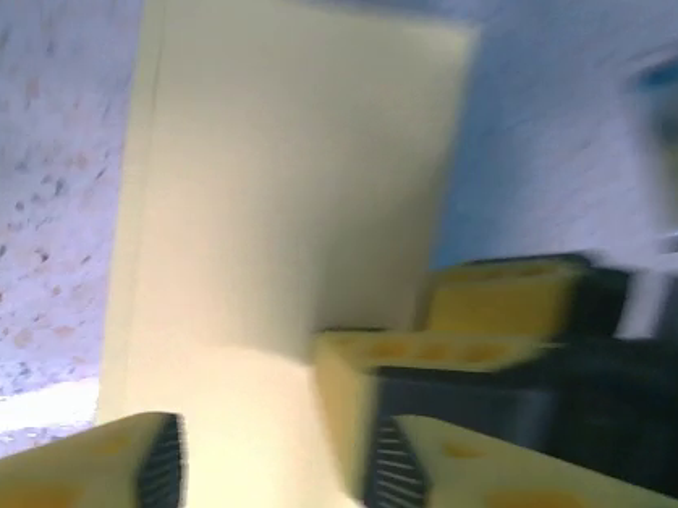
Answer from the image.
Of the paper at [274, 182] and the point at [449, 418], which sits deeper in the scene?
the paper at [274, 182]
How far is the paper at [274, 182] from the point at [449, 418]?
0.073m
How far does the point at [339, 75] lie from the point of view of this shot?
0.172m
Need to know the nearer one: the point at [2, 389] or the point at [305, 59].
the point at [2, 389]
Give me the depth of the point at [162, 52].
0.136m
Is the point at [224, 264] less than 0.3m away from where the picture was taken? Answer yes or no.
yes
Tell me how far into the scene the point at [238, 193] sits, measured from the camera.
0.160m
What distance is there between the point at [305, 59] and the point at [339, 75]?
0.013m
